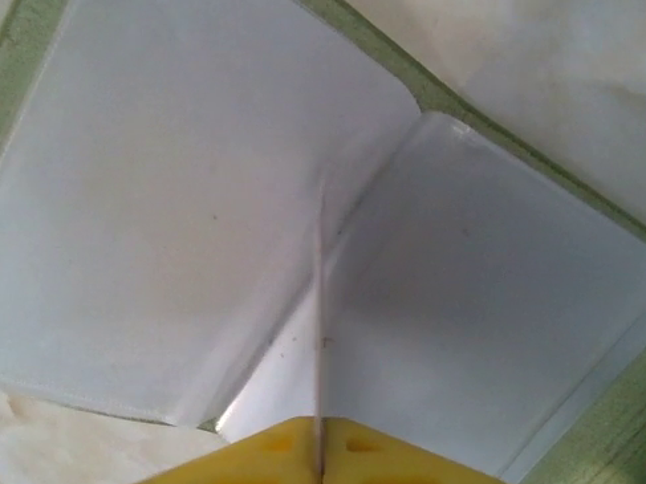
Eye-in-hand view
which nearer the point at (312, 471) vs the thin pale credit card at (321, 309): point at (312, 471)
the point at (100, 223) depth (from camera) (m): 0.116
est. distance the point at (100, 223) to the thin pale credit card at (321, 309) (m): 0.054
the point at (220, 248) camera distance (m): 0.119
